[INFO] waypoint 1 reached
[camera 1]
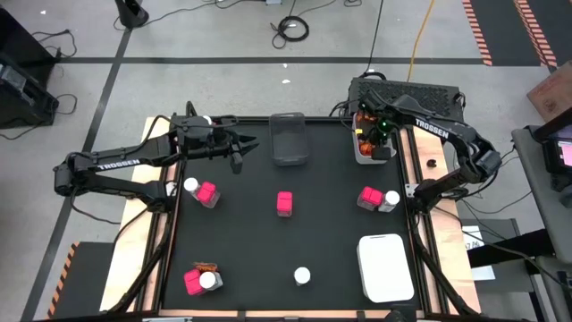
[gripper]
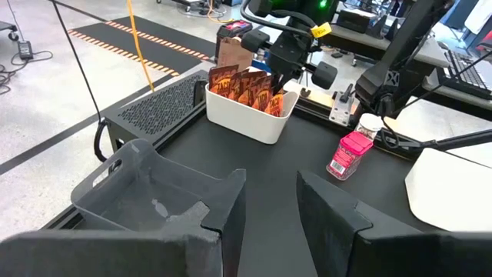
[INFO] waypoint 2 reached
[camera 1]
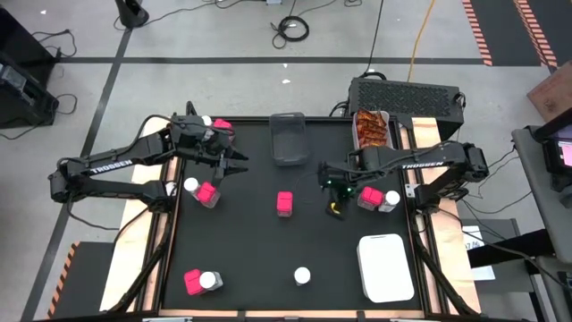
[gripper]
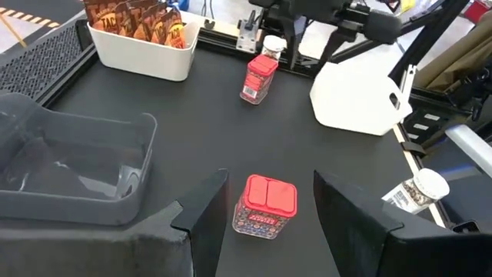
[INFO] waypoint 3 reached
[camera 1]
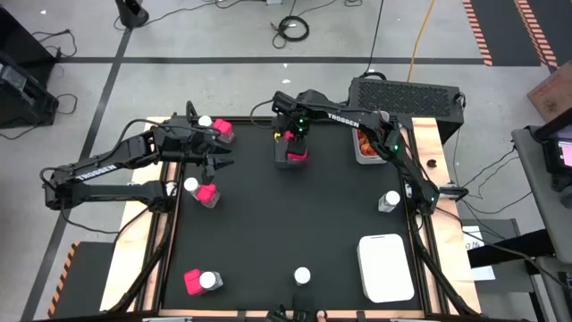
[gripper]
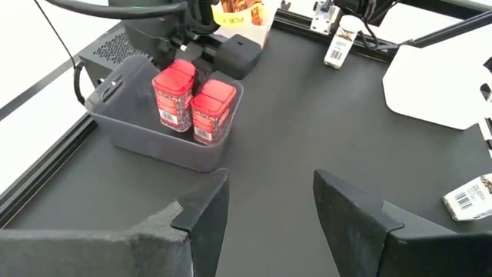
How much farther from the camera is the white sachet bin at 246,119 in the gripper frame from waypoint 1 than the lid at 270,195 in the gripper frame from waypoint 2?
0.232 m
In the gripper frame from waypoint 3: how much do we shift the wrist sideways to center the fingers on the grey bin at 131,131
Left 0.165 m
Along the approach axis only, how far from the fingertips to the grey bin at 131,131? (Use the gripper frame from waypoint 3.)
0.217 m
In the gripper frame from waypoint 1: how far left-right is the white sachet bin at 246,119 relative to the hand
Left 0.015 m
